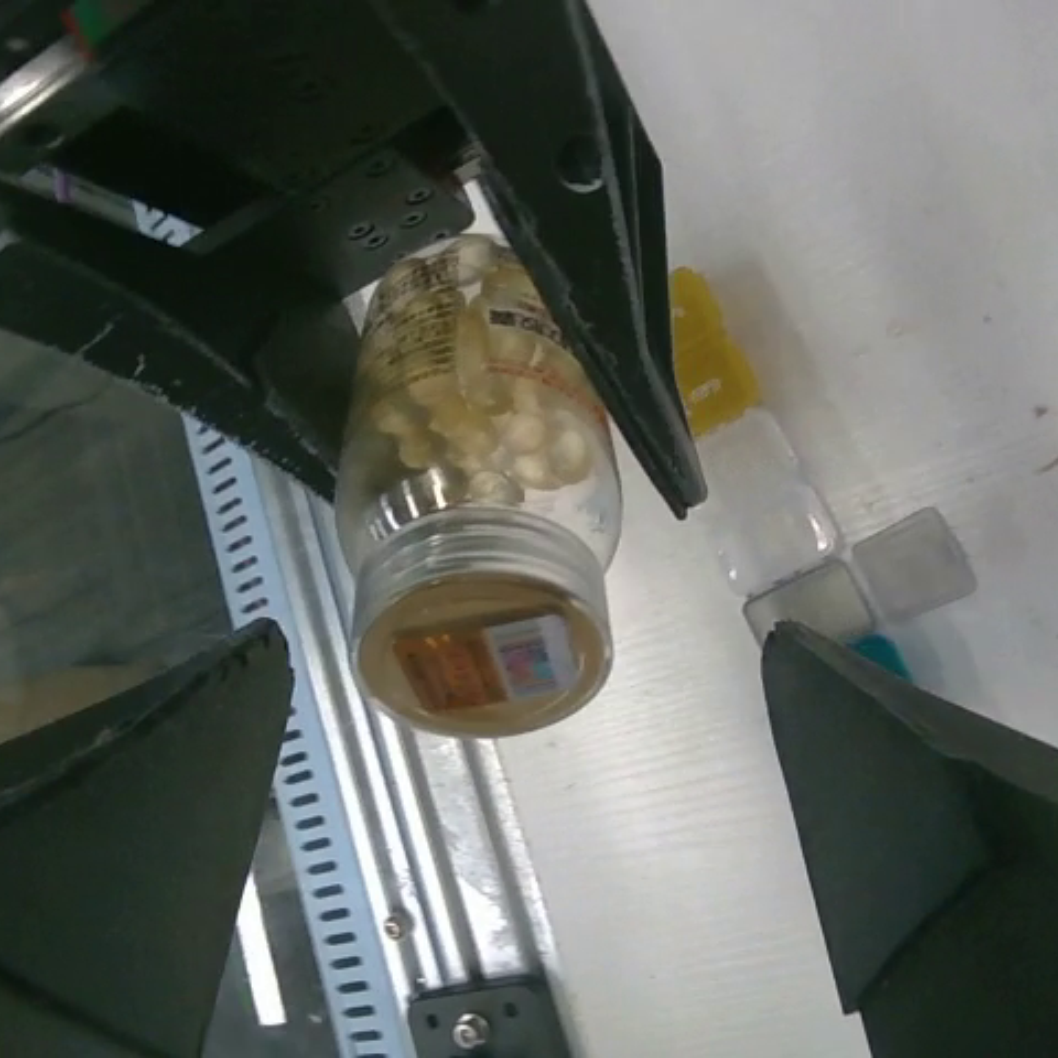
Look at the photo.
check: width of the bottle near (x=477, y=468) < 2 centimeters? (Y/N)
N
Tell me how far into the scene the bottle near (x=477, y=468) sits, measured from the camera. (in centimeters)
13.3
